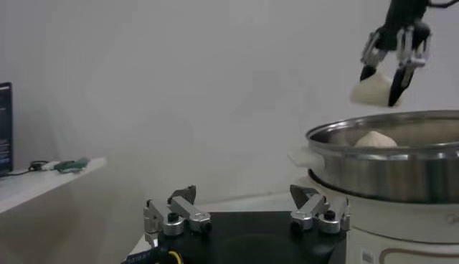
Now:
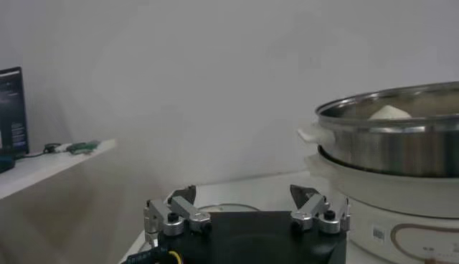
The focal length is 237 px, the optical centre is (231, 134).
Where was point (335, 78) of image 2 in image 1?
[323, 103]
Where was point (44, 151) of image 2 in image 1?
[30, 169]
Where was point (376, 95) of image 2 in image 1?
[363, 121]
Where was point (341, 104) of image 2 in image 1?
[329, 128]
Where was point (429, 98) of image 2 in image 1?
[411, 125]
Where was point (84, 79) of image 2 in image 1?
[77, 97]
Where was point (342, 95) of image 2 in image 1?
[331, 120]
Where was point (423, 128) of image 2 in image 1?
[406, 157]
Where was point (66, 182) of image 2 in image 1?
[50, 201]
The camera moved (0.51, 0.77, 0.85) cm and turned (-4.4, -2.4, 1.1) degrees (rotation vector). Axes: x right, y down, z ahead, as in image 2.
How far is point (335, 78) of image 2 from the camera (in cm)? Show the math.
Match in image 1: (323, 103)
Lens distortion: small
With the camera's turn undone = (323, 103) rotated by (4.4, 2.4, -1.1) degrees = (335, 82)
Parallax in y = 82 - 78 = 4 px, too small to triangulate
Depth by eye ~ 64.7 cm
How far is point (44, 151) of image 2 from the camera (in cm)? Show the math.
Match in image 1: (30, 169)
Lens distortion: small
With the camera's turn undone = (30, 169) rotated by (4.4, 2.4, -1.1) degrees = (49, 153)
Parallax in x = 49 - 44 = 5 px, too small to triangulate
Depth by eye ~ 62.0 cm
